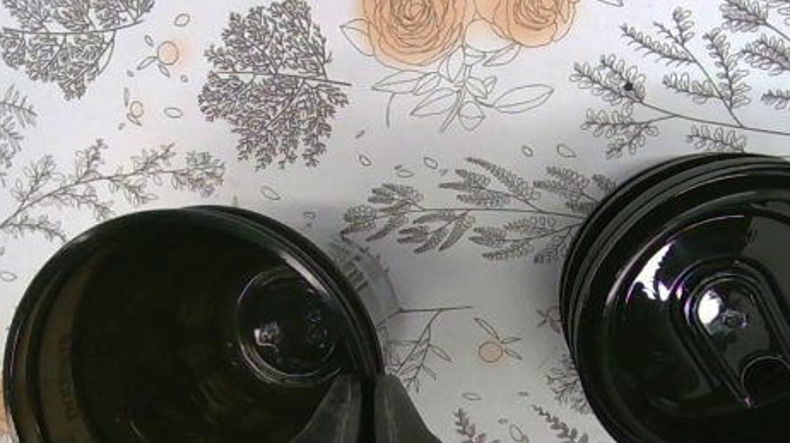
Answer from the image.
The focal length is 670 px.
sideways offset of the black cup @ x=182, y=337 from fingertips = Left by 5.7 centimetres
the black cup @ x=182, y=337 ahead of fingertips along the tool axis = 4.1 centimetres
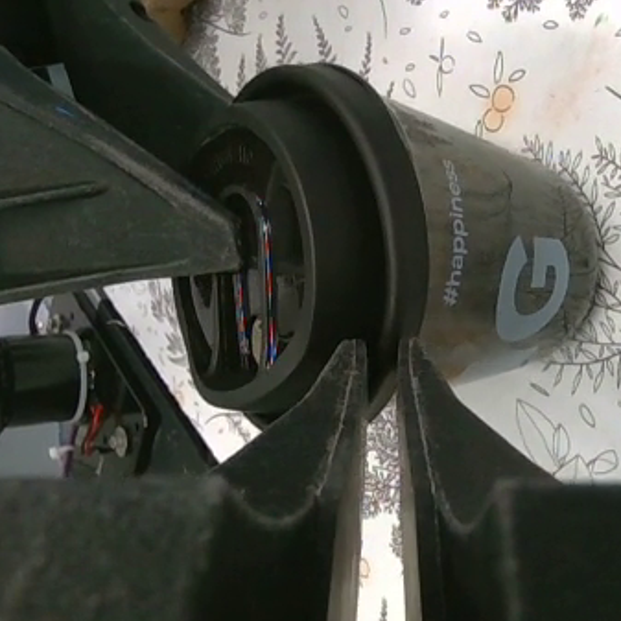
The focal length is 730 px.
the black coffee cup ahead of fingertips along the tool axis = 1.9 centimetres
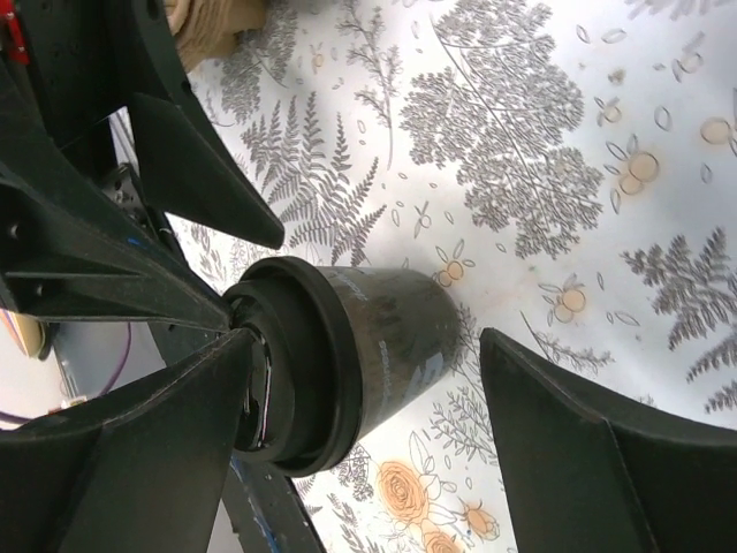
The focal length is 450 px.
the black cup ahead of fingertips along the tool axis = 1.1 centimetres
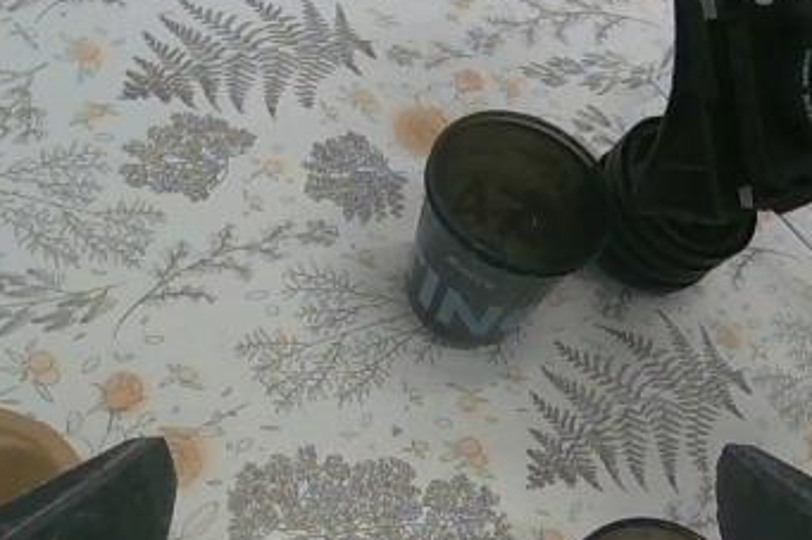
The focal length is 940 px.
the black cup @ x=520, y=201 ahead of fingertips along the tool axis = 26.6 centimetres
